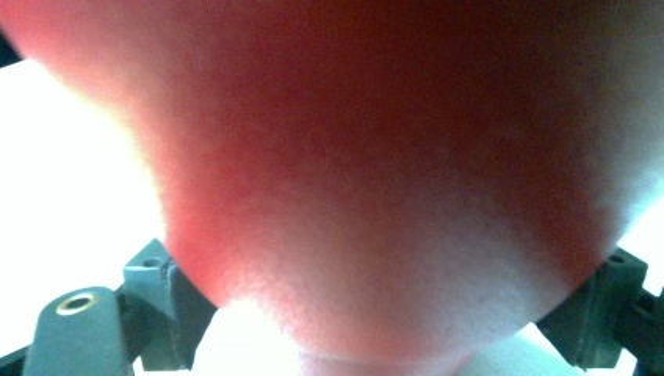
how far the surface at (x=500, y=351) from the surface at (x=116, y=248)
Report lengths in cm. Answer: 18.3
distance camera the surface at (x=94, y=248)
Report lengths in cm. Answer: 17.4
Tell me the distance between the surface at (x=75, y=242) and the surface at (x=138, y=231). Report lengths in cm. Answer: 3.2
